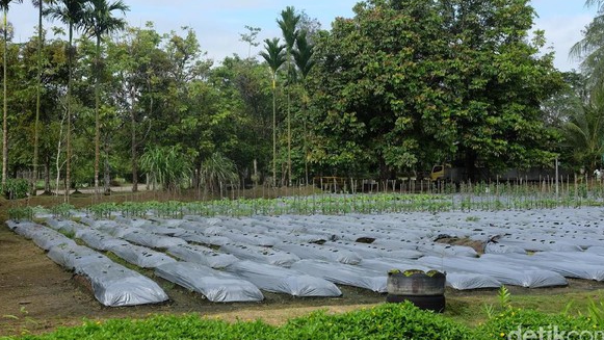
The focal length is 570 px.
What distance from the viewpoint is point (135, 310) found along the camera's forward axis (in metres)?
5.66

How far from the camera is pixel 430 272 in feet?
17.1

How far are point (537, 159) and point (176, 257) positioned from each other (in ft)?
63.6

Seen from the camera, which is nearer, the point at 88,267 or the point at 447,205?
the point at 88,267

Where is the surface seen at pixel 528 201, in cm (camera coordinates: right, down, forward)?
(694, 95, 1753)

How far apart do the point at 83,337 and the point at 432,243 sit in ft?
22.1

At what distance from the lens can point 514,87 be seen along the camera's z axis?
80.1 ft

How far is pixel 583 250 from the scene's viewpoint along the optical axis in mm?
8985

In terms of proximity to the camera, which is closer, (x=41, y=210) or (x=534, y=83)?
(x=41, y=210)

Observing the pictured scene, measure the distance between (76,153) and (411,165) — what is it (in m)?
14.1

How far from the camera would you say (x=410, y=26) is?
23973mm

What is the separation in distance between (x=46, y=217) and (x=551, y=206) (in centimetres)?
1425

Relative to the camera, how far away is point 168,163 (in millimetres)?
21030

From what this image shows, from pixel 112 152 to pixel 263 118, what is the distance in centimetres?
786

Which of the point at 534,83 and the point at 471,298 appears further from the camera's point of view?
the point at 534,83

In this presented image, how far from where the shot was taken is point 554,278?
6789 mm

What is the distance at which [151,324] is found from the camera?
3273 mm

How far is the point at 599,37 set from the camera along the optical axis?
71.9ft

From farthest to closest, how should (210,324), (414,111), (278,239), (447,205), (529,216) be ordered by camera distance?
(414,111), (447,205), (529,216), (278,239), (210,324)

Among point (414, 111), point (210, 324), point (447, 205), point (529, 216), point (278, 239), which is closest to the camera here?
point (210, 324)

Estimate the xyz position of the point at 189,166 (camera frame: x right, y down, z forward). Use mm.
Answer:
(-4566, -127, 23326)

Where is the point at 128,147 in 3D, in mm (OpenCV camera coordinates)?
(-7719, -1017, 25508)

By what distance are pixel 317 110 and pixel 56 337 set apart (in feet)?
73.2
